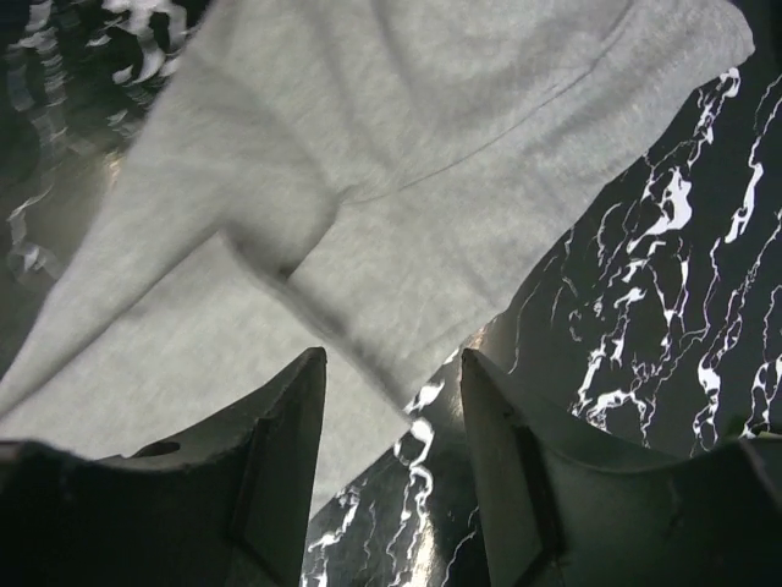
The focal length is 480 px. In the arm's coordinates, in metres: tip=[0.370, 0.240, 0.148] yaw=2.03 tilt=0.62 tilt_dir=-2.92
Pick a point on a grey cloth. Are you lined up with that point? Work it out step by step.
Grey cloth: pixel (389, 155)
Where the gripper would land, going straight down: (354, 272)
Error right in the image ≈ 0.021 m
Error up in the image ≈ 0.064 m
Image right, in the arm's axes = (cos(yaw), sin(yaw)) = (cos(2.03), sin(2.03)) = (-0.443, 0.896)
Image up, in the arm's axes = (-sin(yaw), cos(yaw)) = (-0.896, -0.443)
Move = error right × image right + error up × image up = 0.021 × (-0.443, 0.896) + 0.064 × (-0.896, -0.443) = (-0.067, -0.010) m
Target = tip + move = (0.370, 0.240) + (-0.067, -0.010) = (0.303, 0.230) m
Length of the move = √((-0.067)² + (-0.010)²) = 0.068 m
Lined up (within 0.02 m)? 0.068 ≥ 0.02, so no
